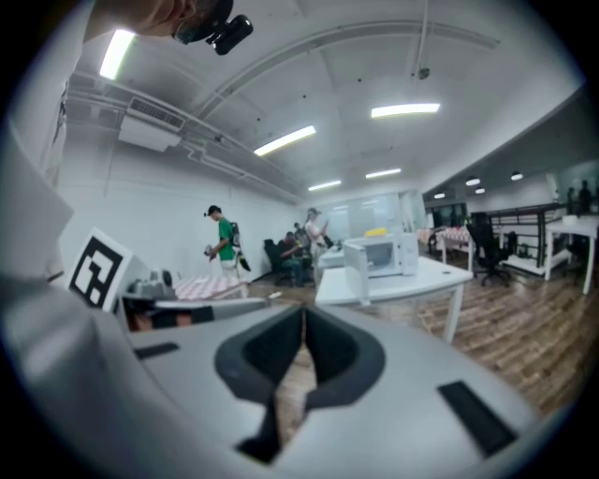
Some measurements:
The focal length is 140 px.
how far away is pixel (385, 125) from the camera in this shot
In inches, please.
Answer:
114.2
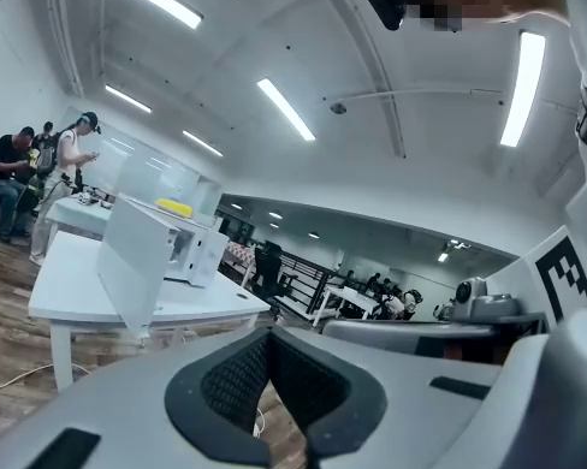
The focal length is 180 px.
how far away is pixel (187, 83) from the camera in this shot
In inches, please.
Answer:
119.6
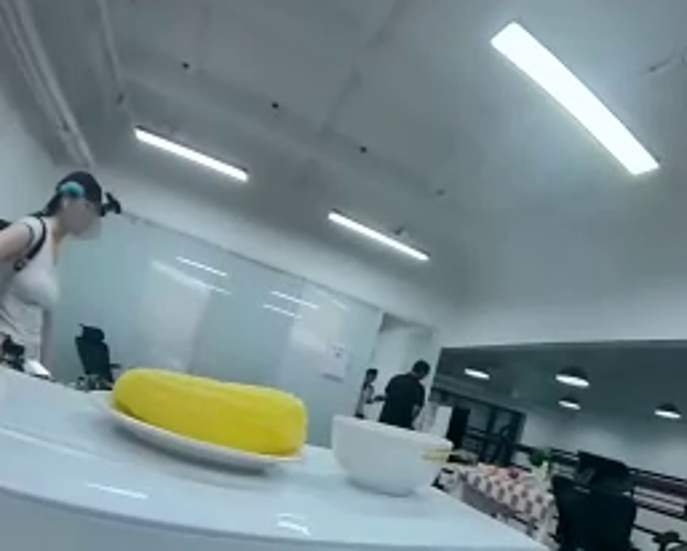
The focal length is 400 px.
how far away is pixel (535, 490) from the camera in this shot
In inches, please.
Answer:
79.4
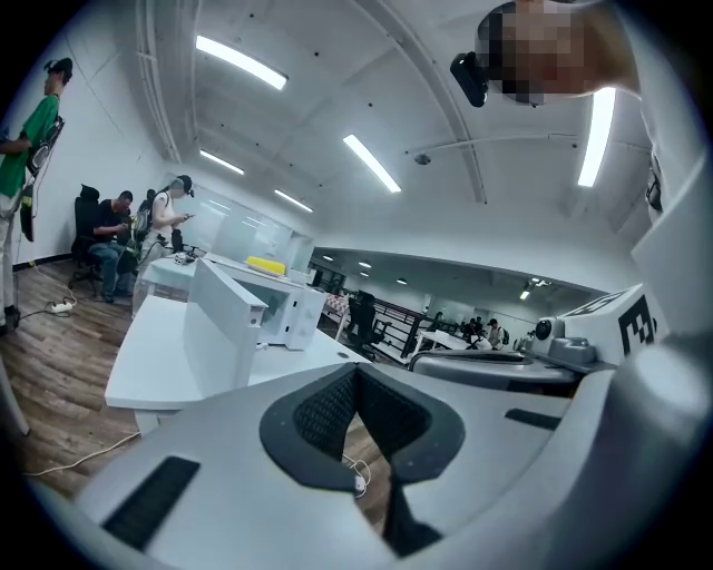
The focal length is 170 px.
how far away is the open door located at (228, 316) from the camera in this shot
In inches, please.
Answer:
8.1
